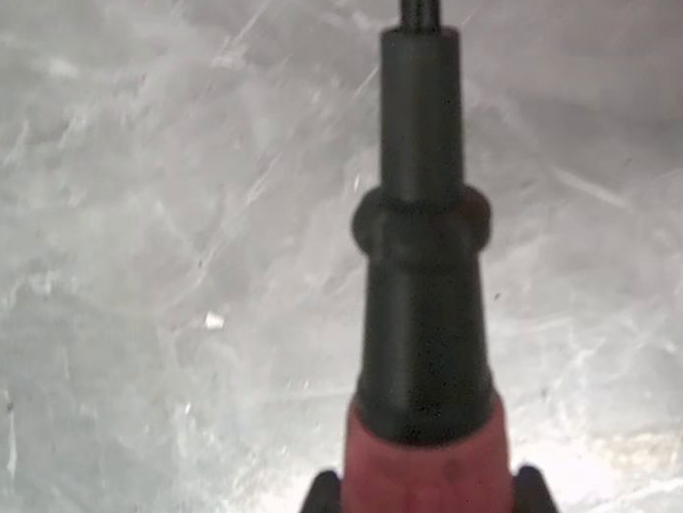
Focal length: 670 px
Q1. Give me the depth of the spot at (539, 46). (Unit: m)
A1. Approx. 0.173 metres

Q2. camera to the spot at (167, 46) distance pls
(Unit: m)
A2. Approx. 0.205 metres

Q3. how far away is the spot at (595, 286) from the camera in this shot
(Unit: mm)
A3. Approx. 182 millimetres

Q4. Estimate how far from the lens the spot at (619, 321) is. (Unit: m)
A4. Approx. 0.182 metres

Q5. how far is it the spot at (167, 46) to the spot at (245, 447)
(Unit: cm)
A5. Approx. 11.9 centimetres

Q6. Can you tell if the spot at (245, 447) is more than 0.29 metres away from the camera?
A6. No

